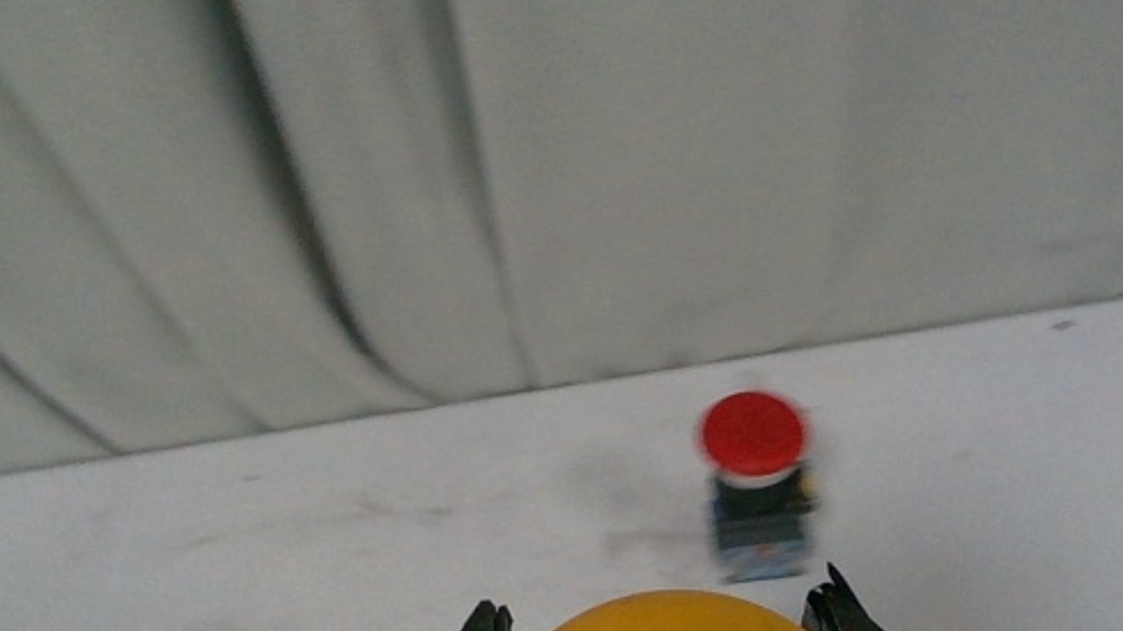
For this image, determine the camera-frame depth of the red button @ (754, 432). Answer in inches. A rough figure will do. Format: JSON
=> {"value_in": 12}
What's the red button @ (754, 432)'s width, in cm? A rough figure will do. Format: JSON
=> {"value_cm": 4}
